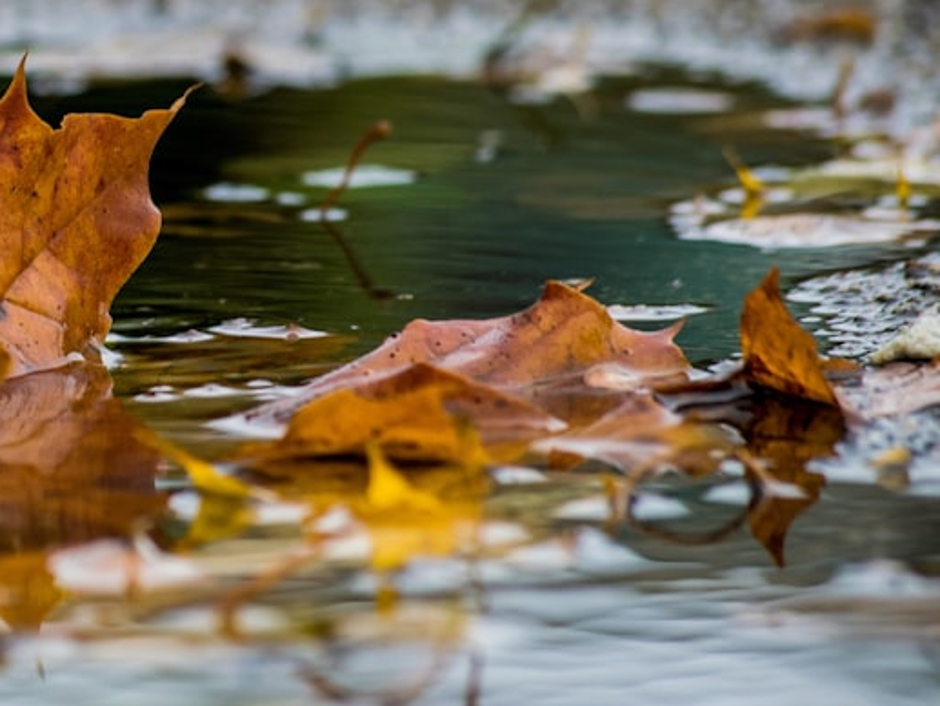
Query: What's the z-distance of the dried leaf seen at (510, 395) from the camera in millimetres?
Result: 496 millimeters.
